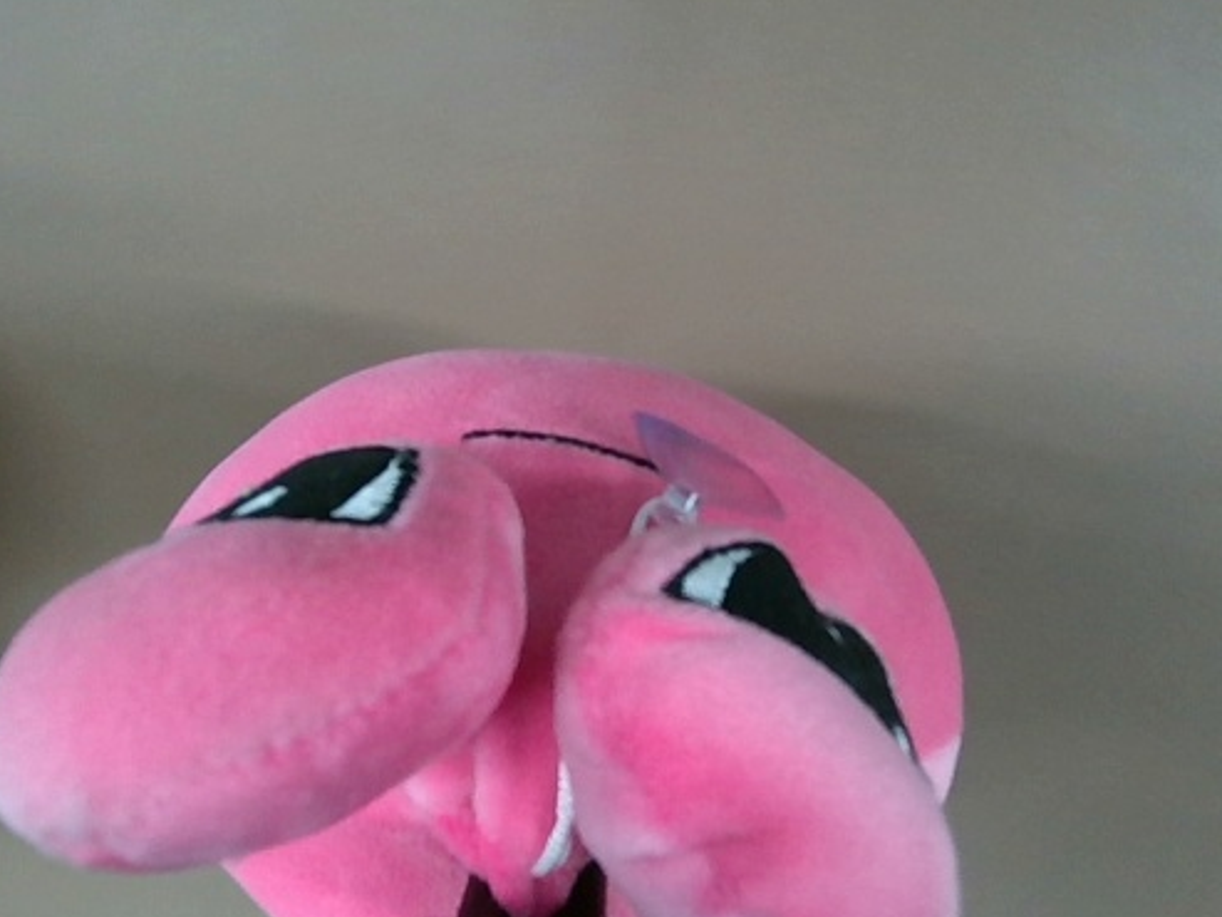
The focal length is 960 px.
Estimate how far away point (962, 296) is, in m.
0.352
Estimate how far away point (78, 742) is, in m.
0.081
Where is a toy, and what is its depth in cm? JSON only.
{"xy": [511, 618], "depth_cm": 10.4}
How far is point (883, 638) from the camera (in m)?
0.155
